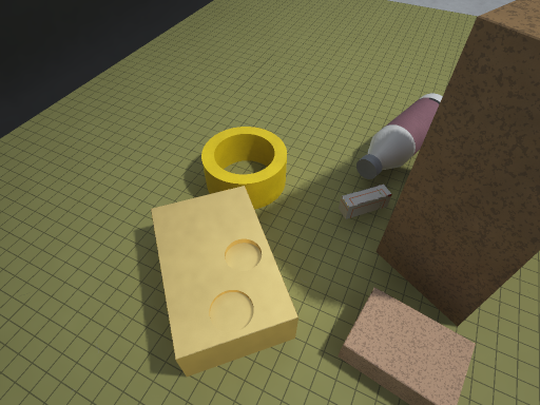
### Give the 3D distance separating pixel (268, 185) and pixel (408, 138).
7.7 inches

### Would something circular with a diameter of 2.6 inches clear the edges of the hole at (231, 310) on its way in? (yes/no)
No

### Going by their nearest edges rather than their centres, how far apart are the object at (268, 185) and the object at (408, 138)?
3.6 inches

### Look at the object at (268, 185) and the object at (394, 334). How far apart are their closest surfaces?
6.5 inches

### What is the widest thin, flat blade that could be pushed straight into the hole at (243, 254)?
1.4 inches

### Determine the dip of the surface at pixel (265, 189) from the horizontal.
90°

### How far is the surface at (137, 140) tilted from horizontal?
0°

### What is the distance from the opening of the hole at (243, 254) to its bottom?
0.3 inches

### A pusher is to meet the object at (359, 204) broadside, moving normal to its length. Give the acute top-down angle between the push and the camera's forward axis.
20°

